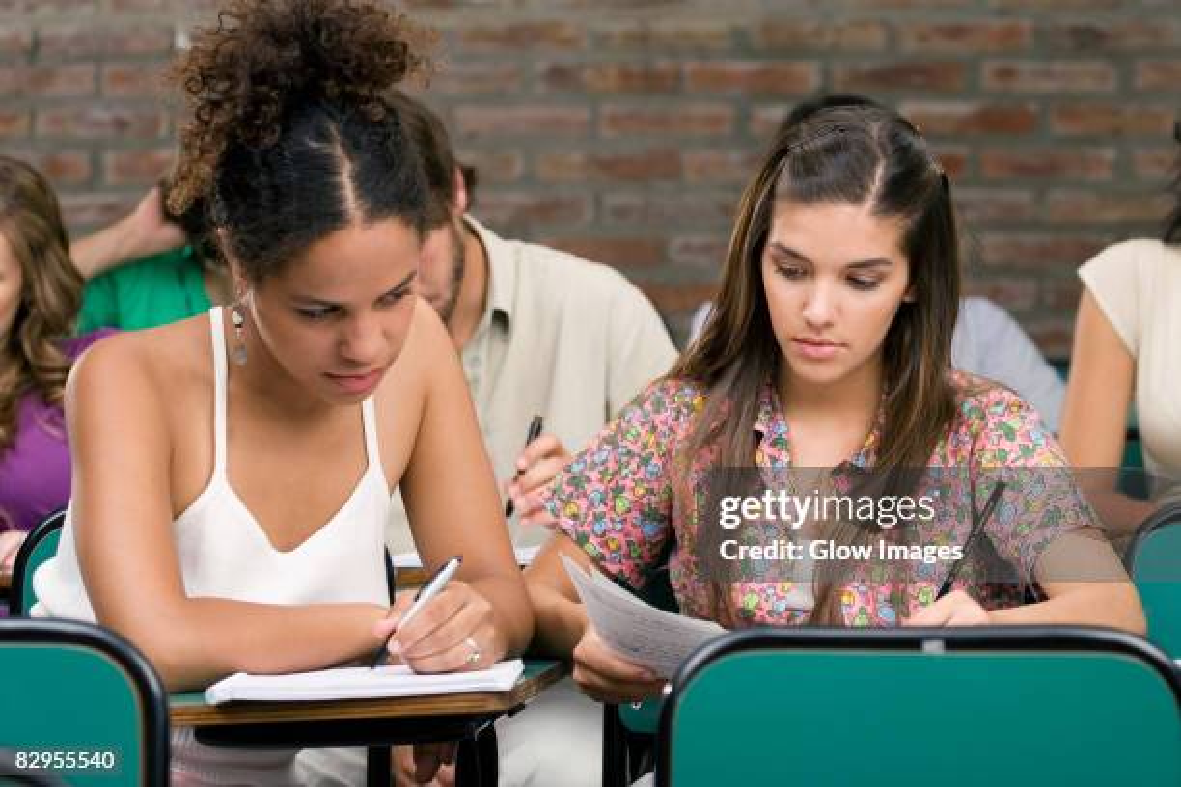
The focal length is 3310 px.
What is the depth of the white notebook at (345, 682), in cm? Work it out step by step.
Opposite edges: (206, 690), (522, 676)
True span ≈ 31.3 cm
Span in the image = √((522 - 206)² + (690 - 676)²) = 316 px
Distance = focal length · true span / span in the image = 3310 · 31.3 / 316 = 327.9 cm
